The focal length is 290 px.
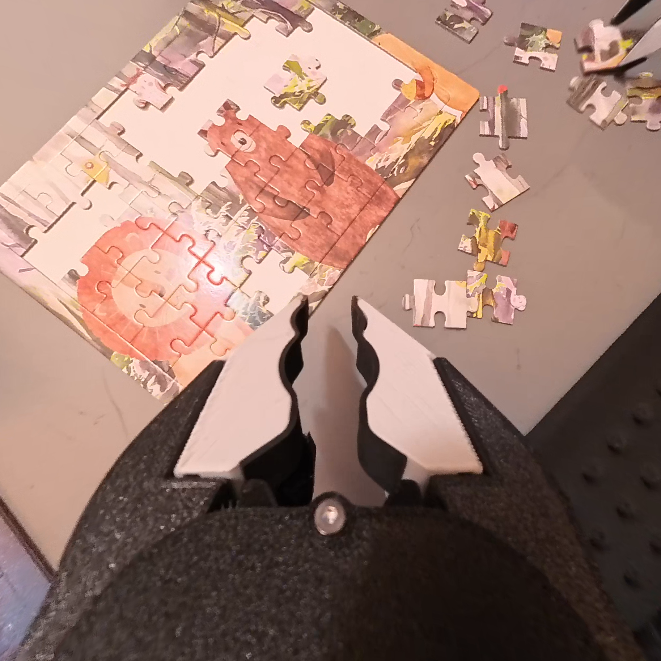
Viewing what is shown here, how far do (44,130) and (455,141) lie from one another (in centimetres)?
28.6

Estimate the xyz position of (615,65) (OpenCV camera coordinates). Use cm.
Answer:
(20.8, -19.3, 20.7)

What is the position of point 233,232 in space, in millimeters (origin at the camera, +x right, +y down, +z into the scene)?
(-64, -65, 194)

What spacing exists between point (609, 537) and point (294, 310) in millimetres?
202

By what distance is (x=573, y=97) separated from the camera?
20.9cm

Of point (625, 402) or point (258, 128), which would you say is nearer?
point (625, 402)

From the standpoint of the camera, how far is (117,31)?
21.4 centimetres

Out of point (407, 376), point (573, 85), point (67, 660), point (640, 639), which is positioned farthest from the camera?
point (573, 85)

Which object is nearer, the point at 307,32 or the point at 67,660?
the point at 67,660

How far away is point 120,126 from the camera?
0.203m

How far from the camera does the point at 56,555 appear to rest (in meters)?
0.168

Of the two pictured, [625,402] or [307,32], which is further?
[307,32]

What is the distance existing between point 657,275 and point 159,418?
29.4cm

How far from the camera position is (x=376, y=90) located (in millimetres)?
209

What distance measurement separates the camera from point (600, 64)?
0.209 metres

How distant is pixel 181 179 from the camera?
198 millimetres

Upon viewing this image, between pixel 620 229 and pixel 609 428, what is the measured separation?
0.136 m

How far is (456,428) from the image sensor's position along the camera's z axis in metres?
0.071

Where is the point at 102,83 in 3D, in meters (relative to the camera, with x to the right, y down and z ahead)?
(-0.162, -0.176, 0.208)

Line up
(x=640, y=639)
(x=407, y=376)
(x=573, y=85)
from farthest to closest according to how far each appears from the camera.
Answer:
(x=573, y=85) > (x=640, y=639) > (x=407, y=376)

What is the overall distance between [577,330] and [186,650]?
23.6cm

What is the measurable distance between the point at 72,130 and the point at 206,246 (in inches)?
5.02

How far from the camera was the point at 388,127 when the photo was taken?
0.676 feet
